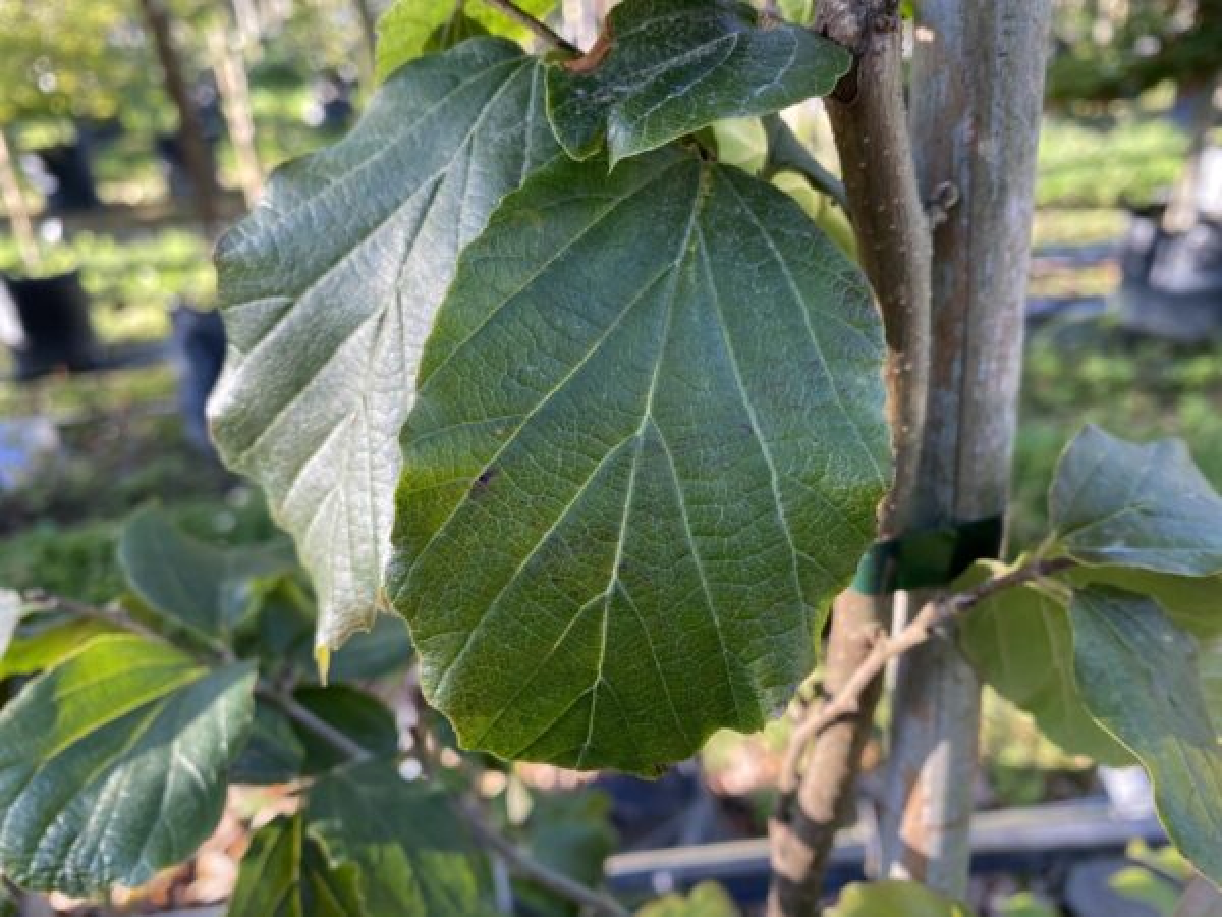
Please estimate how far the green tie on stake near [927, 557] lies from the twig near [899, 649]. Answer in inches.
0.8 inches
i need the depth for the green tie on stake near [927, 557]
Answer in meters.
0.312 meters
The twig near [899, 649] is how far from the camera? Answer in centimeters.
31.6 centimeters
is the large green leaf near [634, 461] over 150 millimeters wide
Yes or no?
no
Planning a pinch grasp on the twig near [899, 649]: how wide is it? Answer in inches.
0.3 inches
